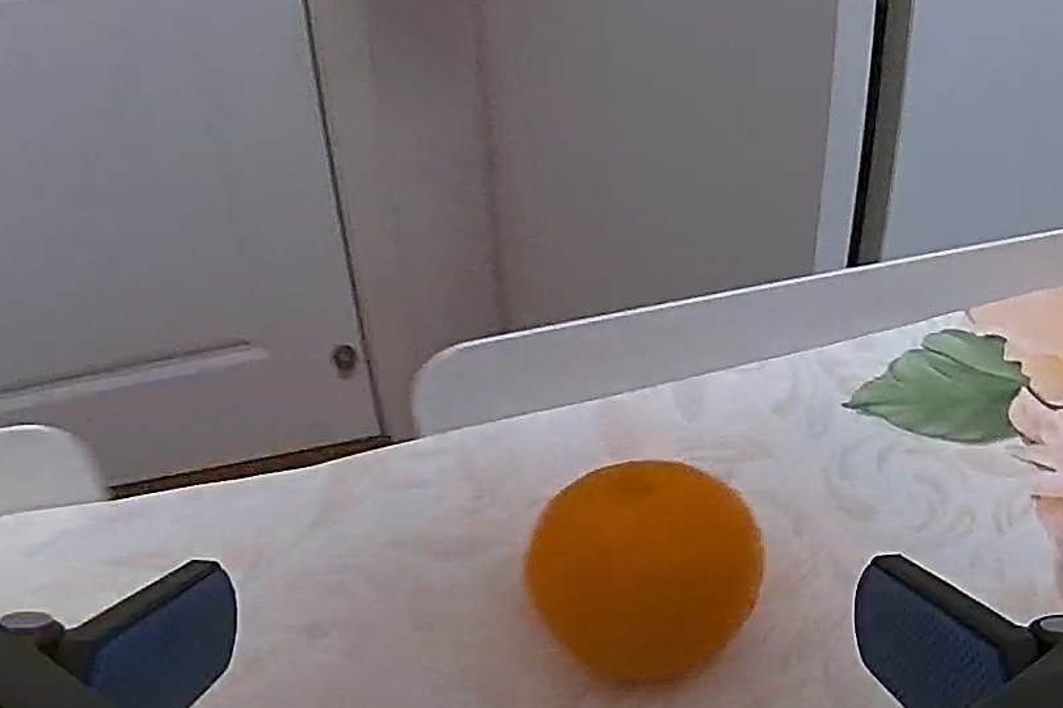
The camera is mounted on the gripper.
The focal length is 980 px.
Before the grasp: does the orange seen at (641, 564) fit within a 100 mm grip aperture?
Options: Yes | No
Yes
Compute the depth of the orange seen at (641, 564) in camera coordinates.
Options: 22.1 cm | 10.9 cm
22.1 cm
